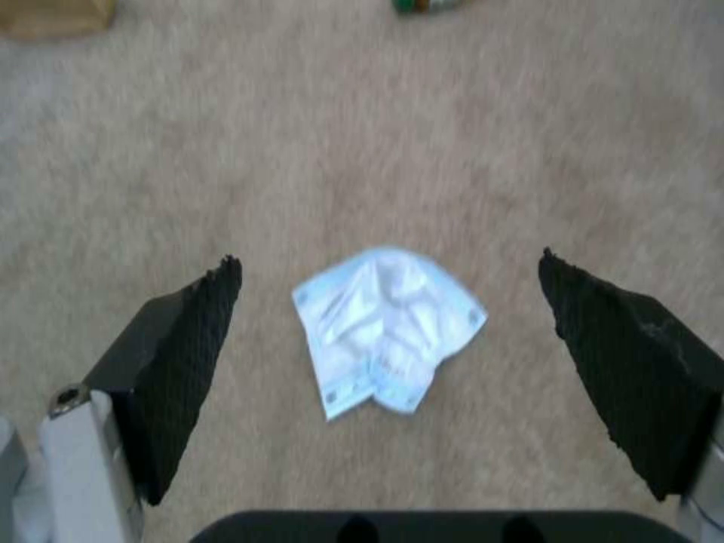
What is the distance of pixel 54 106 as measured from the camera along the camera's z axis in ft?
1.370

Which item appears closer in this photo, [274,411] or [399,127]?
[274,411]

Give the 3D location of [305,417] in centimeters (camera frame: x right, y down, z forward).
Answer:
(-4.1, 7.7, 25.7)

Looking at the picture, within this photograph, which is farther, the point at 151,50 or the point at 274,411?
the point at 151,50

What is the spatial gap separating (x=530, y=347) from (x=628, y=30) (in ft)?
1.279

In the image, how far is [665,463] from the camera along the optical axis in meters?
0.078

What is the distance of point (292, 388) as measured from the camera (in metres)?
0.266

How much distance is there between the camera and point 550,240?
0.320m

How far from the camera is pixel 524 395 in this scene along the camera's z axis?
26.0cm

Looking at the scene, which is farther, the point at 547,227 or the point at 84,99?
the point at 84,99

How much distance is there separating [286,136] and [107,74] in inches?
9.83

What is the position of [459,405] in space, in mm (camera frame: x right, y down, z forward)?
(67, 71, 258)

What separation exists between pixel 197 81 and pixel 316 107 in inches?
5.93

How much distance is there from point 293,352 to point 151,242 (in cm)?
15.9

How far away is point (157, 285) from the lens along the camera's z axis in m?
0.307

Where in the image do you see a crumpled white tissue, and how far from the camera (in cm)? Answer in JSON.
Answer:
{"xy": [388, 328], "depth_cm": 26.6}

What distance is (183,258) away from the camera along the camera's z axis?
12.56 inches

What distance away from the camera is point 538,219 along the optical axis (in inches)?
13.01
